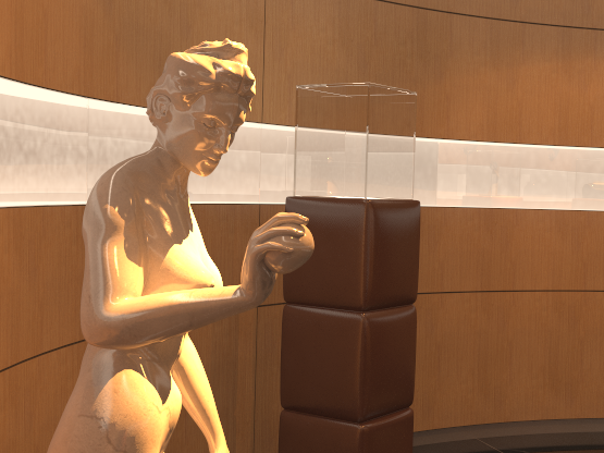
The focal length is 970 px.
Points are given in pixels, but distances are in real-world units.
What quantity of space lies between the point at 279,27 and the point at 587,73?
2194 millimetres

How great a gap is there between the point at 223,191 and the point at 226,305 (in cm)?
295

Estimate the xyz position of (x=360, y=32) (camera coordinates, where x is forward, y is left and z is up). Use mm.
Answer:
(5329, -326, 1071)

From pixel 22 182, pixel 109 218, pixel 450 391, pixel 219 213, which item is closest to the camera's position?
pixel 109 218

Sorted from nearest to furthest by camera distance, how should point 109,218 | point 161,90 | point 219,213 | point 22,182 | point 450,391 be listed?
point 109,218 < point 161,90 < point 22,182 < point 219,213 < point 450,391

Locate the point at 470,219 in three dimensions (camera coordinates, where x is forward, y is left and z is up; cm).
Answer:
(581, -103, 4)

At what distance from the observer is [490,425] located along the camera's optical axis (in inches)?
236

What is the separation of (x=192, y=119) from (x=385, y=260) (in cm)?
240

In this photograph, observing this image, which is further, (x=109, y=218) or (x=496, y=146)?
(x=496, y=146)

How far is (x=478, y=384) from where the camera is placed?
5.89 meters

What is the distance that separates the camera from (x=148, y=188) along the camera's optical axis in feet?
6.28

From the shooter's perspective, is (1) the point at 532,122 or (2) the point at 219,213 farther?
(1) the point at 532,122

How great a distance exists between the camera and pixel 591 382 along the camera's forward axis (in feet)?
20.0

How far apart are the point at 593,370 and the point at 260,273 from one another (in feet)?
16.0

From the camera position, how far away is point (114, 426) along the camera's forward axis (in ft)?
5.87

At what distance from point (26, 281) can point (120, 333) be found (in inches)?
65.9

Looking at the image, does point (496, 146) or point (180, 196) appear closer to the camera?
point (180, 196)

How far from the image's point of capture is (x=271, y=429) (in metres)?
5.03

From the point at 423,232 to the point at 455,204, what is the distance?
0.29 meters

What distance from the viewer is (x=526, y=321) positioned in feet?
19.6

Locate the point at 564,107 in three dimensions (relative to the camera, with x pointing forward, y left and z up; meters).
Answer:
(5.97, -1.65, 0.75)

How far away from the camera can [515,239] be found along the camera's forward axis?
19.4ft

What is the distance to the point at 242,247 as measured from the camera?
188 inches
